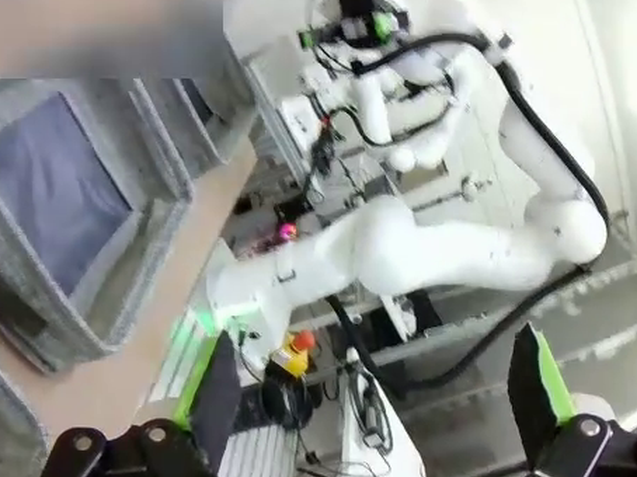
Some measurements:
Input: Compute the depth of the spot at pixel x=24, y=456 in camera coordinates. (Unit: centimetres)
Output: I'd estimate 26.5 cm.
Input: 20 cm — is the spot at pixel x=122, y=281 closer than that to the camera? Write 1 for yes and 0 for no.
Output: 0
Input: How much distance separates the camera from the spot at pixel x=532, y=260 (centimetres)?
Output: It's about 75.1 cm away.
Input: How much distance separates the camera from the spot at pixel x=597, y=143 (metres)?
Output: The spot at pixel x=597, y=143 sits about 3.376 m away.
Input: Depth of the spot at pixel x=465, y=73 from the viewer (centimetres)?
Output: Somewhere near 172.0 cm.
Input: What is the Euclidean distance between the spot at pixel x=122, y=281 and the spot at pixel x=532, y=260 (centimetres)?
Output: About 59.7 cm, straight-line.
